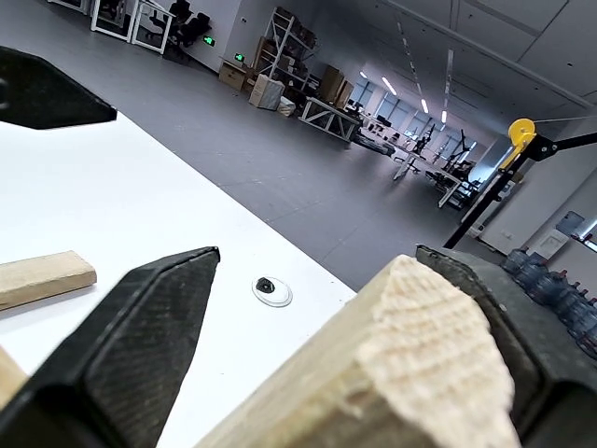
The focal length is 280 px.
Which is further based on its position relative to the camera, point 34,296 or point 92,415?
point 34,296

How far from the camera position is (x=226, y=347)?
0.971ft

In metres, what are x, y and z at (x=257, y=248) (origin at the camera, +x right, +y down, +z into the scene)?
(-0.076, 0.018, 0.469)

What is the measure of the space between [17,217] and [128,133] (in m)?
0.350

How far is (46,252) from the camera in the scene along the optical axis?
0.965 feet

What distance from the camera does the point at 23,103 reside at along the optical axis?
0.135m

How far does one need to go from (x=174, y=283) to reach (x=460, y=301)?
0.068 metres

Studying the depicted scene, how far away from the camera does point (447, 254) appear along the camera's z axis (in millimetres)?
80

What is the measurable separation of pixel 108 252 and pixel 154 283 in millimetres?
328

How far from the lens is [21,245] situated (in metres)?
0.288

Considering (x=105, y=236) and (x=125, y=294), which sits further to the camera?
(x=105, y=236)

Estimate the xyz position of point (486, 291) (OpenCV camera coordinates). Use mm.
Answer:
(41, 12, 64)

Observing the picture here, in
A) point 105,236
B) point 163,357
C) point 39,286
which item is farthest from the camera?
point 105,236

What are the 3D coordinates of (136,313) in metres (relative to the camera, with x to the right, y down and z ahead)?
(-0.036, 0.016, 0.060)

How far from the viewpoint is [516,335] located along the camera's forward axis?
0.056m

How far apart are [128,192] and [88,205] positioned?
68 mm

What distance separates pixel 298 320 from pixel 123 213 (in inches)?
11.17

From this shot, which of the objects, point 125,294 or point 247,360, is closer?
point 125,294

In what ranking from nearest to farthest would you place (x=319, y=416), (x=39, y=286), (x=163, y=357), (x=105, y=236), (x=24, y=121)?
(x=319, y=416), (x=163, y=357), (x=24, y=121), (x=39, y=286), (x=105, y=236)

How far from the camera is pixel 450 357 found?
51mm

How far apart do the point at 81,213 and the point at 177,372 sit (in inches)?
15.26

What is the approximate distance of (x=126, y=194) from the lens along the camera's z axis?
432 millimetres

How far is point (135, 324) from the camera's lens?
0.060m
